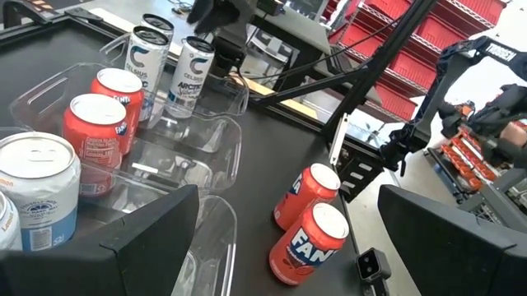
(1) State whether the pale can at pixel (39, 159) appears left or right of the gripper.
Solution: left
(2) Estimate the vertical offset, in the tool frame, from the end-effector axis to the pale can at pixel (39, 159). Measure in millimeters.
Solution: down: 28
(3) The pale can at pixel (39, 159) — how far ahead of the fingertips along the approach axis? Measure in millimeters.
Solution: 110
